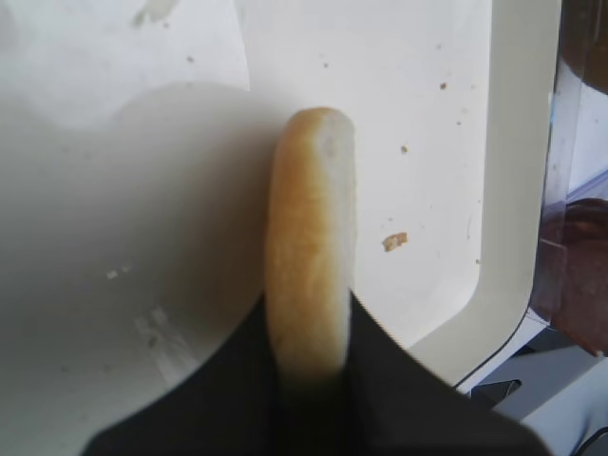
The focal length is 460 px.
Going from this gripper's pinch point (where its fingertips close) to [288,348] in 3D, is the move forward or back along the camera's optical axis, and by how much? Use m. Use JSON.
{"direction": "back", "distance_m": 0.042}

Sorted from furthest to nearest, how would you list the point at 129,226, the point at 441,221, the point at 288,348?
the point at 441,221
the point at 129,226
the point at 288,348

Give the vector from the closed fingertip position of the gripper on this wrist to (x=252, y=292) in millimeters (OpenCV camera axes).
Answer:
(-19, 1, 36)

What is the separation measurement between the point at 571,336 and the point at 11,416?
24.6cm

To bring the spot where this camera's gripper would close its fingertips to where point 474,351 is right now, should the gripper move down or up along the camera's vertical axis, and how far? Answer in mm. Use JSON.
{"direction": "down", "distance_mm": 42}

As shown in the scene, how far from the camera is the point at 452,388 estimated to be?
0.070 meters

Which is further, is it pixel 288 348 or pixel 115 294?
pixel 115 294

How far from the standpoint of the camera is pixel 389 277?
200mm

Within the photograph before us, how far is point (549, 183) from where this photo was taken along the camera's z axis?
8.16 inches

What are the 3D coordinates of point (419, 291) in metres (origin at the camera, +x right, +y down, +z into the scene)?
(0.053, 0.039, 0.216)

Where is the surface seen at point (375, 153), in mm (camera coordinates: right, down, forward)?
(26, -20, 172)

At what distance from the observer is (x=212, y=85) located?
12.8cm

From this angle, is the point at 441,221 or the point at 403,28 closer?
the point at 403,28

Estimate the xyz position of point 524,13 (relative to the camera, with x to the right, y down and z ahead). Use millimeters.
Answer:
(85, -75, 182)

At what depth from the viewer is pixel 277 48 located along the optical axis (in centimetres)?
13.6

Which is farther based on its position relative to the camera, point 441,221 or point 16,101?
point 441,221

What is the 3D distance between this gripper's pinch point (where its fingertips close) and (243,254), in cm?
3.8

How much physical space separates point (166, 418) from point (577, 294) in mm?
229

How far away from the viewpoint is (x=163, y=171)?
0.127 m

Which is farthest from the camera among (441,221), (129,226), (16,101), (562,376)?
(562,376)

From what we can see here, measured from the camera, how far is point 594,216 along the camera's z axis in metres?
0.232

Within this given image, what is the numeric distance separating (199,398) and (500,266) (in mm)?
203

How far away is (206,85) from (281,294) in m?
0.071

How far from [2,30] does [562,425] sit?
0.449 meters

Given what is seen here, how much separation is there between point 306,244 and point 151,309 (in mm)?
79

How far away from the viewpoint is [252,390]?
69 mm

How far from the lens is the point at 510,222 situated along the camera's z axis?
0.729 ft
